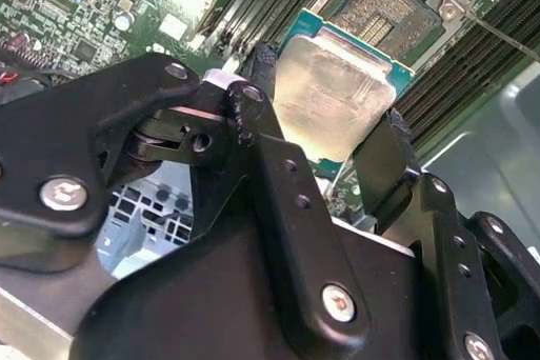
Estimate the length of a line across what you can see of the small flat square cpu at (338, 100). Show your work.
Real size ≈ 4.1 cm
Edge pixels: (277, 61), (374, 123)
Size in the image = sqrt((374 - 277)^2 + (123 - 61)^2) = 115 px
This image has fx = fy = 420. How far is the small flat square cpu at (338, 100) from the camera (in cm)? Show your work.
Distance from the camera = focal length * real size / size in the image = 420 * 4.1 / 115 = 15.0 cm
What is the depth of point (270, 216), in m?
0.074
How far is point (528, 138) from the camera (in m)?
0.231
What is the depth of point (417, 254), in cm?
9.5
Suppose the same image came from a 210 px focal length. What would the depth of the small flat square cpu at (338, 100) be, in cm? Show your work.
Distance from the camera = focal length * real size / size in the image = 210 * 4.1 / 115 = 7.5 cm
